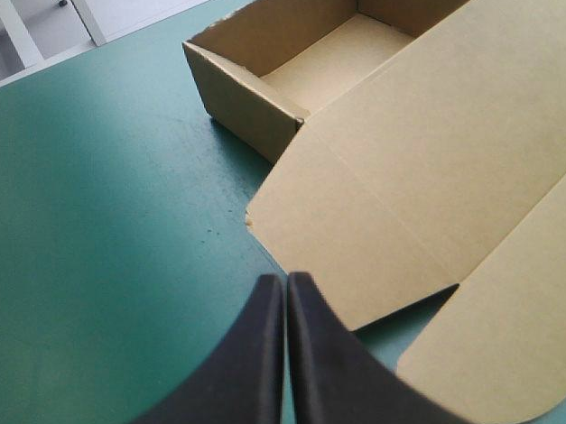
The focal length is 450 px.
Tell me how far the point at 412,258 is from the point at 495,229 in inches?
2.40

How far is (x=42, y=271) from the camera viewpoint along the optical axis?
452 millimetres

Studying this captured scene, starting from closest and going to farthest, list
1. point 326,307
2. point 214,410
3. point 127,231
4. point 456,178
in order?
1. point 214,410
2. point 326,307
3. point 456,178
4. point 127,231

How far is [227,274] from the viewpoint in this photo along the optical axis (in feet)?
1.37

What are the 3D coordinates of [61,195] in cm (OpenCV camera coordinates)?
(-25.3, -1.9, 51.2)

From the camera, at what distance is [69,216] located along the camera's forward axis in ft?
1.61

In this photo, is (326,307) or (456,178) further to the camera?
(456,178)

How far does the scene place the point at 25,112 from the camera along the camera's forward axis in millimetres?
619

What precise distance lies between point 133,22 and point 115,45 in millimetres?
1805

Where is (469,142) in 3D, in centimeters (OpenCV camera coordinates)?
(13.8, -5.2, 33.1)

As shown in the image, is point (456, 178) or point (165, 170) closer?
point (456, 178)

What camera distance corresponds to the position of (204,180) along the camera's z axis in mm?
493

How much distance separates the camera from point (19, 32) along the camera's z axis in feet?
6.91

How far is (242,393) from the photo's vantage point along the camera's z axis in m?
0.07

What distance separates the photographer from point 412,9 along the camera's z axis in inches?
21.76

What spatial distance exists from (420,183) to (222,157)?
9.87 inches

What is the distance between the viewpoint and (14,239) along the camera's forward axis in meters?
0.48

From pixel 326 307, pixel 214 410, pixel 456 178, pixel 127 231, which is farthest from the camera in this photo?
pixel 127 231

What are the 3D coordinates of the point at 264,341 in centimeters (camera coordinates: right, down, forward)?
(-0.3, 2.4, 8.5)

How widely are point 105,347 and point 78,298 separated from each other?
0.207 ft

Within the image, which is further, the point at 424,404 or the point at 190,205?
the point at 190,205

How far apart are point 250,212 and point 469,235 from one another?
0.17 meters

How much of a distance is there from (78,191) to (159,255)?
0.485 ft
